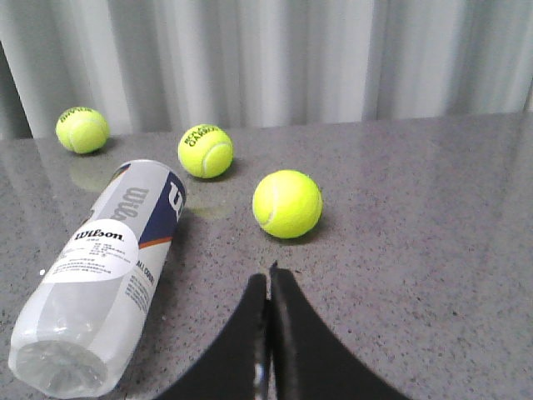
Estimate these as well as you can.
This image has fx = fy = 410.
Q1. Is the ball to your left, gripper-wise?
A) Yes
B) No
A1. B

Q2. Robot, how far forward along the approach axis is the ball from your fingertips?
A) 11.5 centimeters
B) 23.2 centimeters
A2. B

